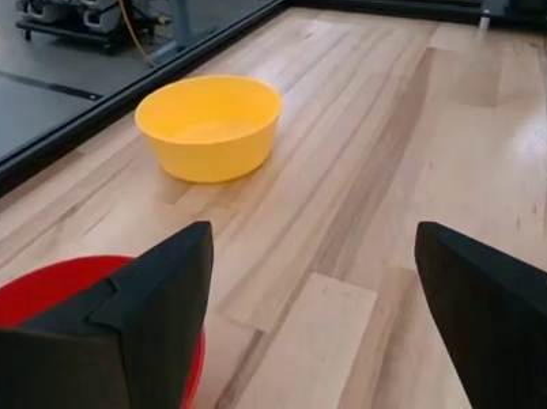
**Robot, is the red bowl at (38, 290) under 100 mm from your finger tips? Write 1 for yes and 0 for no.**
0

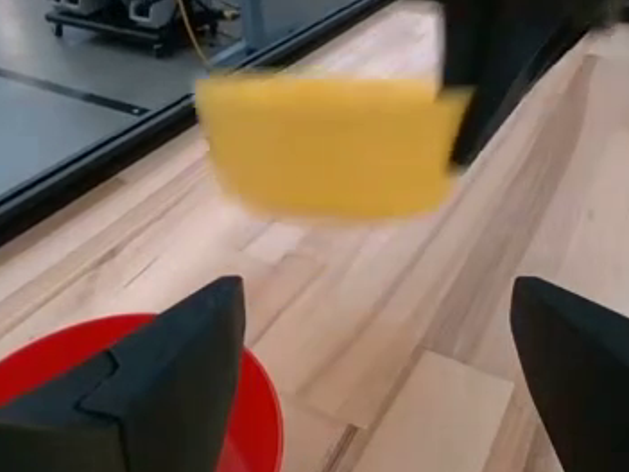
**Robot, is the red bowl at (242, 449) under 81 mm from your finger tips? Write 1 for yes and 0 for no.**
0

